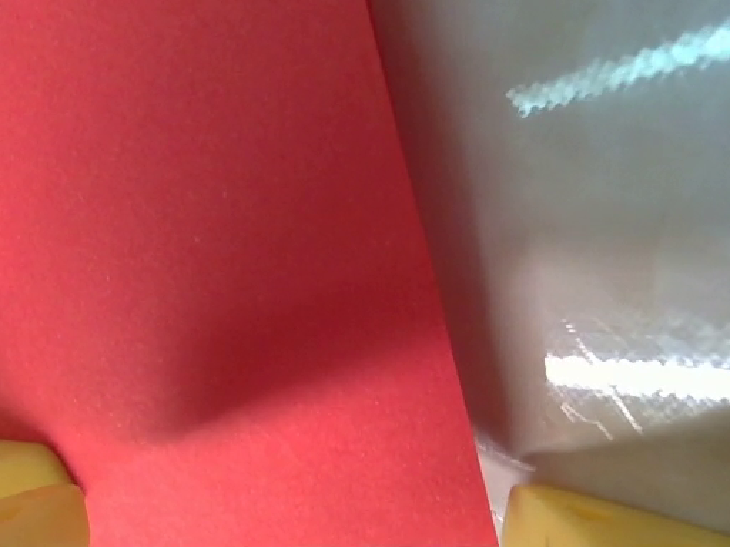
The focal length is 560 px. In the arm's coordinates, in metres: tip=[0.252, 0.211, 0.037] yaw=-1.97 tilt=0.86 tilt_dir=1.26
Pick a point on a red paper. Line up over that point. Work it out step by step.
Red paper: at (140, 147)
Where the gripper would land: (318, 496)
Error right in the image ≈ -0.033 m
Error up in the image ≈ 0.055 m
Image right, in the arm's axes = (cos(yaw), sin(yaw)) = (cos(-1.97), sin(-1.97)) = (-0.389, -0.921)
Image up, in the arm's axes = (-sin(yaw), cos(yaw)) = (0.921, -0.389)
Move = error right · image right + error up · image up = -0.033 · (-0.389, -0.921) + 0.055 · (0.921, -0.389) = (0.063, 0.009) m
New position = tip + move = (0.252, 0.211) + (0.063, 0.009) = (0.315, 0.220) m
Distance to move = √(0.063² + 0.009²) = 0.064 m
Lined up already (within 0.02 m)? 0.064 ≥ 0.02, so no
